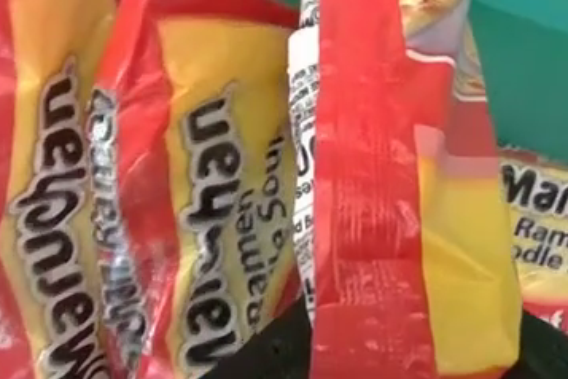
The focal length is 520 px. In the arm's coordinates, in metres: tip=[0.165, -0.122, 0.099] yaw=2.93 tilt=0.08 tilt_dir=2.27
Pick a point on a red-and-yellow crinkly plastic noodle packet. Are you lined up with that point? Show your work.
Red-and-yellow crinkly plastic noodle packet: at (393, 198)
Spot straight below the gripper: (362, 155)
Error right in the image ≈ -0.006 m, after correcting for the viewing angle (in raw pixels, the point is right of the landing spot)
Error up in the image ≈ 0.034 m, after correcting for the viewing angle (in raw pixels, the point is below the landing spot)
Image right, in the arm's axes = (cos(yaw), sin(yaw)) = (cos(2.93), sin(2.93)) = (-0.978, 0.210)
Image up, in the arm's axes = (-sin(yaw), cos(yaw)) = (-0.210, -0.978)
Move = error right × image right + error up × image up = -0.006 × (-0.978, 0.210) + 0.034 × (-0.210, -0.978) = (-0.001, -0.035) m
Goal = tip + move = (0.165, -0.122) + (-0.001, -0.035) = (0.164, -0.157) m
Distance to move = √((-0.001)² + (-0.035)²) = 0.035 m
Lined up (within 0.02 m)? 0.035 ≥ 0.02, so no
